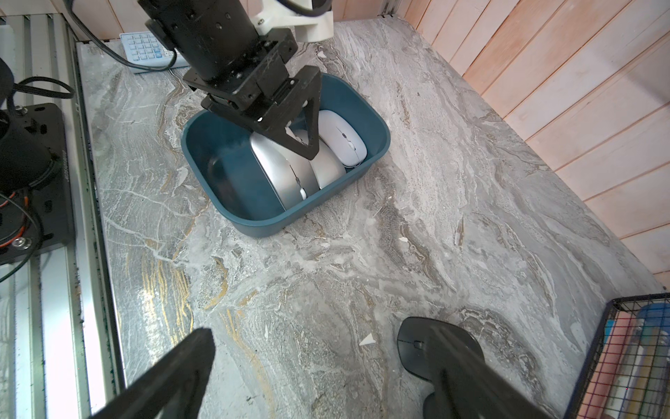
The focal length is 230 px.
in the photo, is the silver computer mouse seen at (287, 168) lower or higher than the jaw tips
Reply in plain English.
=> The silver computer mouse seen at (287, 168) is higher in the photo.
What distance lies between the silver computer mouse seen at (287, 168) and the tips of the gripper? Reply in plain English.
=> My estimate: 22 cm.
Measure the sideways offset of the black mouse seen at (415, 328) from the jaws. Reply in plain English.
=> Just about 10 cm right.
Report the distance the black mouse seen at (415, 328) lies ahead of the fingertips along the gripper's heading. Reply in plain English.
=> Estimated 11 cm.
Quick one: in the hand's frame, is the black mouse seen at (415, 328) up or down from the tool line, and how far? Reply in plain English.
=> Shift 14 cm down.
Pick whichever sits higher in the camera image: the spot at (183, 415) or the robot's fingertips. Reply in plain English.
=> The robot's fingertips are higher in the camera image.
